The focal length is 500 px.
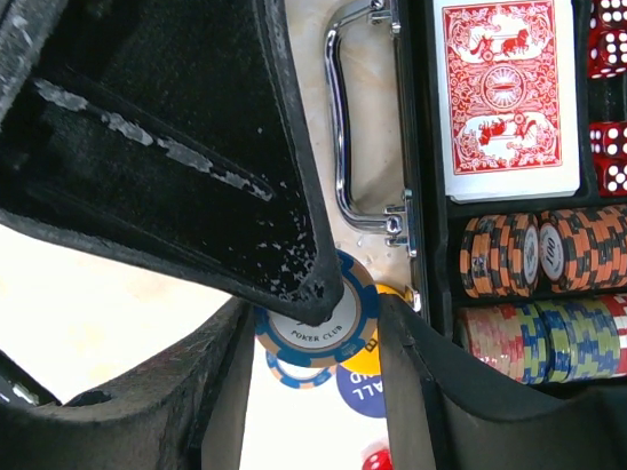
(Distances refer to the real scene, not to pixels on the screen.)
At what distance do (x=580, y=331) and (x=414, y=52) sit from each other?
0.485ft

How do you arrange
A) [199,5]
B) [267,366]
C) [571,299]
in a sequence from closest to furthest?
[199,5] → [571,299] → [267,366]

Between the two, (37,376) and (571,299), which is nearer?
(571,299)

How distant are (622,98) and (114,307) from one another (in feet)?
0.932

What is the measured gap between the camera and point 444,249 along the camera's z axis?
225mm

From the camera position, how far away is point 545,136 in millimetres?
228

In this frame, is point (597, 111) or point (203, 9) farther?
point (597, 111)

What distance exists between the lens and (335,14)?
0.826 feet

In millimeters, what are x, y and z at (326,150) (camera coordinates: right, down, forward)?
(7, -45, 260)

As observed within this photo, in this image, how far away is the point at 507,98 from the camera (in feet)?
0.742

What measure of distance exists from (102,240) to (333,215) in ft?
0.584

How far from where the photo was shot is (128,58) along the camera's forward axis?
0.088m

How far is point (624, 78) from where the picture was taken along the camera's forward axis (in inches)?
9.30

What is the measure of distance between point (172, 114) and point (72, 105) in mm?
17

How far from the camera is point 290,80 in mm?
96

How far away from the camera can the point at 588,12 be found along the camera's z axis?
22.8 cm

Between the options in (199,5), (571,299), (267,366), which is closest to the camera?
(199,5)

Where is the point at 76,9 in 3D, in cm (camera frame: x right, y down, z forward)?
(-3.8, -3.6, 8.0)

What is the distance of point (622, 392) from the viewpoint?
3.3 centimetres

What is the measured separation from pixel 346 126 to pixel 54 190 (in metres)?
0.178

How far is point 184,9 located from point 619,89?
9.27 inches

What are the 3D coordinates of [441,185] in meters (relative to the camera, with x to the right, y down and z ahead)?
(0.057, -0.022, 0.219)

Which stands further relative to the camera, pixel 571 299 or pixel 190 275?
pixel 571 299
